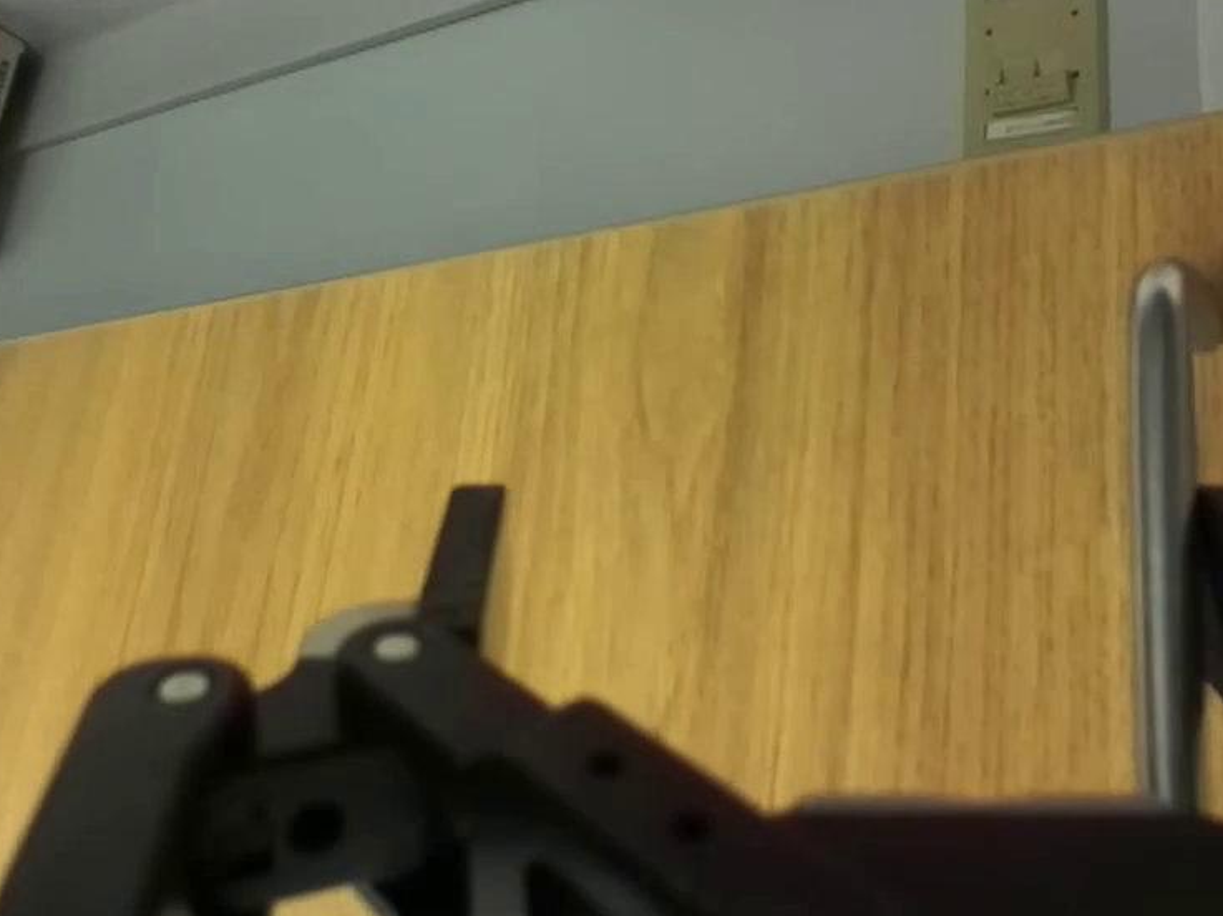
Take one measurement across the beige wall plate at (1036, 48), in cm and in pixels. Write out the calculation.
Physical span ~ 7.3 cm
Edges: (964, 52), (1107, 50)
Span in the image = sqrt((1107 - 964)**2 + (52 - 50)**2) = 143 px
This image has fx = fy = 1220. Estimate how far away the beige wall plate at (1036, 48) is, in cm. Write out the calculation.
Distance = focal length * physical span / span in the image = 1220 * 7.3 / 143 = 62.3 cm
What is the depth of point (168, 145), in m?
1.087
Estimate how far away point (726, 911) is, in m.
0.076
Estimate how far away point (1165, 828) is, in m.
0.094
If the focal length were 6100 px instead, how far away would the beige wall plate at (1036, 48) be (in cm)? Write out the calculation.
Distance = focal length * physical span / span in the image = 6100 * 7.3 / 143 = 311.4 cm
